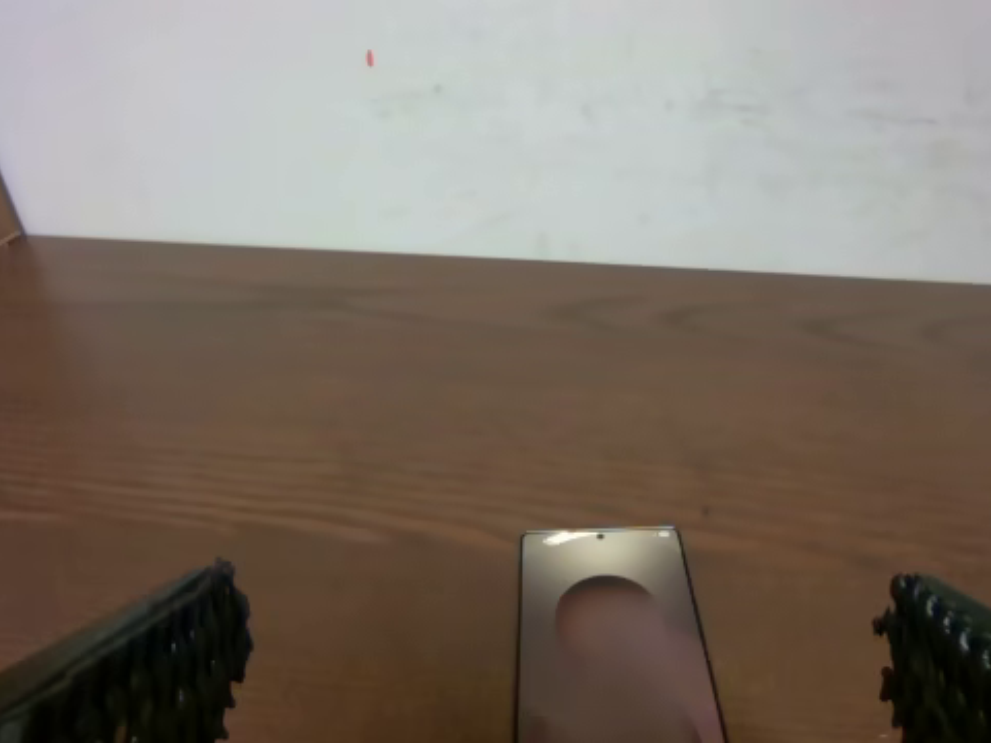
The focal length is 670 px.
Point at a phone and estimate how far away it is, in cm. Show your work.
Position in the image: (614, 677)
Opposite edges: (519, 634), (702, 634)
Size in the image = 702 - 519 = 183 px
True size ~ 7.9 cm
Distance = focal length * true size / size in the image = 670 * 7.9 / 183 = 28.9 cm
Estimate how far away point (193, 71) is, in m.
0.565
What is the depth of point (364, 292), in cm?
56.1
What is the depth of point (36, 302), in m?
0.526
